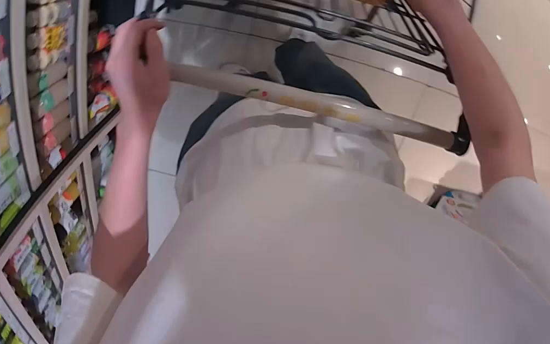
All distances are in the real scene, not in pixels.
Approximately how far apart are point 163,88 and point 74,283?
0.260 meters

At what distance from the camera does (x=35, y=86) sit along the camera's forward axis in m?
0.715

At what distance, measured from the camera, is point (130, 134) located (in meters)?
0.413

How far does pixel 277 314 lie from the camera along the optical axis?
22.0 centimetres

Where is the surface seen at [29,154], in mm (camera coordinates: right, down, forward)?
(-631, -42, 696)

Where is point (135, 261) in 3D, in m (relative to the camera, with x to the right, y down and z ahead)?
(-0.188, 0.121, 0.417)

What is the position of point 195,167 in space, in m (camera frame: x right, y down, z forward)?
(-0.125, -0.006, 0.519)

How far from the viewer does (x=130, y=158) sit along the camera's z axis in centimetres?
41.2

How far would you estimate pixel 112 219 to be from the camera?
40.1 centimetres

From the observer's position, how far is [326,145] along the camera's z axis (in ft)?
1.403

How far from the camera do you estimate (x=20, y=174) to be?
0.701 m

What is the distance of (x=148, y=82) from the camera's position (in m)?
0.396

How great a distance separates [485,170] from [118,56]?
1.547 ft

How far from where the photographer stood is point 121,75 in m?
0.393
